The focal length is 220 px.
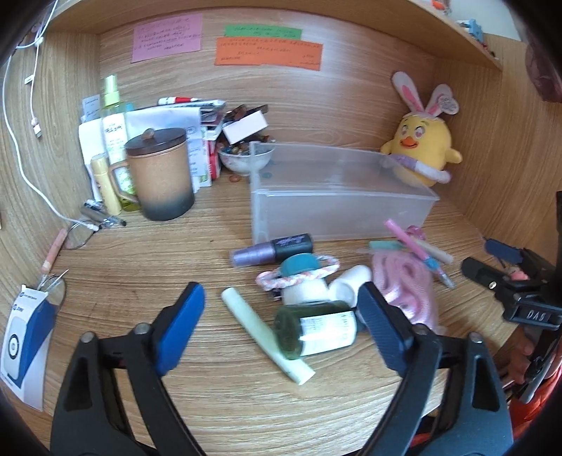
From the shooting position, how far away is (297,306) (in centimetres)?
14.3

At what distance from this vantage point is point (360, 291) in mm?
102

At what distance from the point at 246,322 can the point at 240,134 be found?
29.4cm

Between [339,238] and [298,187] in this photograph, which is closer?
[339,238]

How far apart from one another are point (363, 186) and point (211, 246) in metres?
0.304

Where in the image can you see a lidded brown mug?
(160, 175)

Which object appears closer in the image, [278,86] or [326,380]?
[326,380]

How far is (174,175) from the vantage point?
0.242m

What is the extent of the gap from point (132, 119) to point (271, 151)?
0.738 feet

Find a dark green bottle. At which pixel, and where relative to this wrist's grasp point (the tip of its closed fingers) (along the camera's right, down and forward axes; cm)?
(316, 330), offset (2.3, 3.2, -0.2)

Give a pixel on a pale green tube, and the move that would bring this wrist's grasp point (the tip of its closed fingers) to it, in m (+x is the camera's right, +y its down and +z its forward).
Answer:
(260, 333), offset (-0.017, 0.054, 0.034)

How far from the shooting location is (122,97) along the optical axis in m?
0.286

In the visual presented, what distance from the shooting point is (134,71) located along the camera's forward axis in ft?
0.857

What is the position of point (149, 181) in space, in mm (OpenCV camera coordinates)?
(-162, -57, 228)

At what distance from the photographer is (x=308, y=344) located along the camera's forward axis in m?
0.124

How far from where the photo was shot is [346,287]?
0.556ft

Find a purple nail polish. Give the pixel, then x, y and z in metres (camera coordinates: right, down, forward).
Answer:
(270, 251), at (-0.011, 0.024, 0.223)

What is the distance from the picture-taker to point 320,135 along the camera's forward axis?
446mm

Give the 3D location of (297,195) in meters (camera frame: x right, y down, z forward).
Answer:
(0.016, -0.032, 0.212)

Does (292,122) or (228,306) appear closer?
(228,306)

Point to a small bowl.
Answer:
(244, 158)

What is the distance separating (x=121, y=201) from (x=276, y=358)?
12.13 inches

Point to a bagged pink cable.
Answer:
[404, 281]
